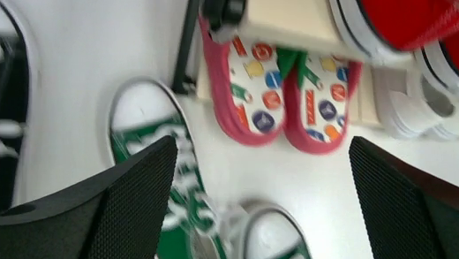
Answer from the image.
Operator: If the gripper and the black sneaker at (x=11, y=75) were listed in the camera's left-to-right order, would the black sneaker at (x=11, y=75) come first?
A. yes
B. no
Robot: A. yes
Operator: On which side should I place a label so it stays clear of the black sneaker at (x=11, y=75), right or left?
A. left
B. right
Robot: B. right
